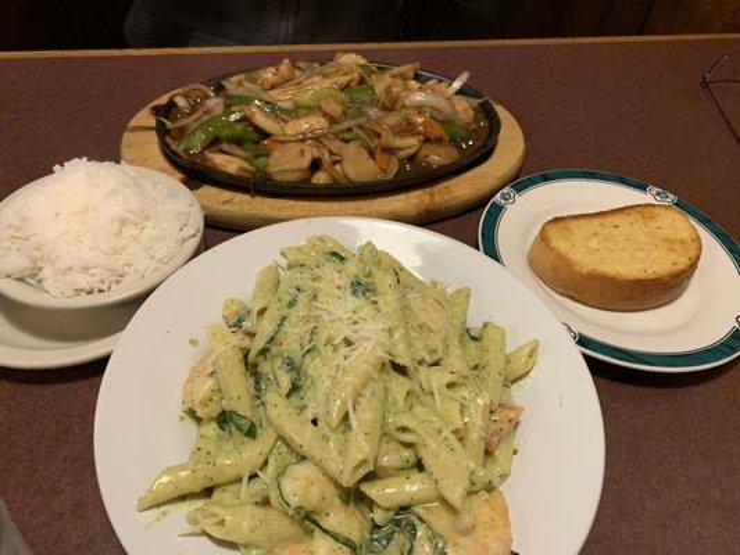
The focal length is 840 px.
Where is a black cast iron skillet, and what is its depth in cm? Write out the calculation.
Location: (333, 189)
Opposite edges: (170, 161), (494, 144)
Span in the image = √((494 − 170)² + (161 − 144)²) = 324 px
Physical span ≈ 22.9 cm
Depth = focal length × physical span ÷ span in the image = 840 × 22.9 ÷ 324 = 59.4 cm
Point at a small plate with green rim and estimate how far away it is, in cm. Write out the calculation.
Location: (614, 330)
Opposite edges: (497, 194), (739, 350)
Span in the image = √((739 − 497)² + (350 − 194)²) = 288 px
Physical span ≈ 18.3 cm
Depth = focal length × physical span ÷ span in the image = 840 × 18.3 ÷ 288 = 53.4 cm
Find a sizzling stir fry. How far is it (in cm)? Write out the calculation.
Location: (326, 122)
Opposite edges: (165, 122), (488, 120)
Span in the image = √((488 − 165)² + (122 − 120)²) = 323 px
Physical span ≈ 24.2 cm
Depth = focal length × physical span ÷ span in the image = 840 × 24.2 ÷ 323 = 62.9 cm
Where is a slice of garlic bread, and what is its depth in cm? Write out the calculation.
Location: (618, 255)
Opposite edges: (528, 258), (700, 253)
Span in the image = √((700 − 528)² + (258 − 253)²) = 172 px
Physical span ≈ 11.1 cm
Depth = focal length × physical span ÷ span in the image = 840 × 11.1 ÷ 172 = 54.2 cm
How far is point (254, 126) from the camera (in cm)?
62.4
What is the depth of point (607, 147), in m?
0.69
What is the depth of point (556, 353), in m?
0.44
